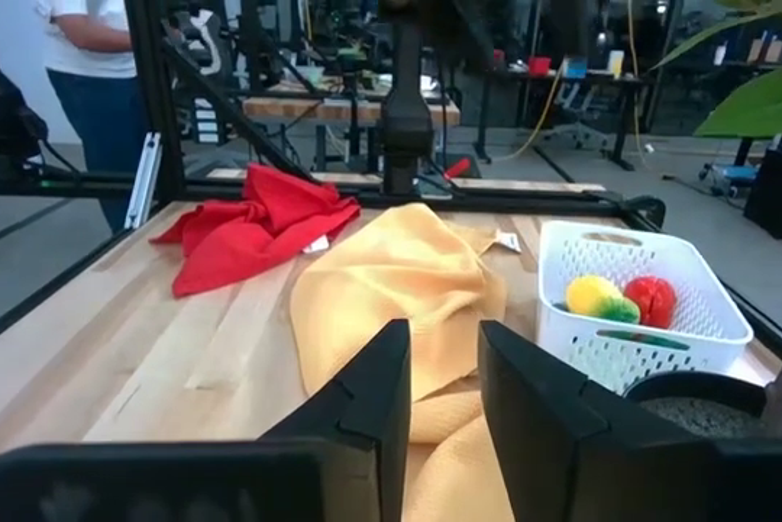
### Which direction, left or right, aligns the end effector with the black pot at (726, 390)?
Confirmed: right.

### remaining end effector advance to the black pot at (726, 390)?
0.124 m from the fingertips.

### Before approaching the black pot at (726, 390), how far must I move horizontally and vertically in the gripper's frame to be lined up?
Go 0.166 m to the right and 0.105 m down.

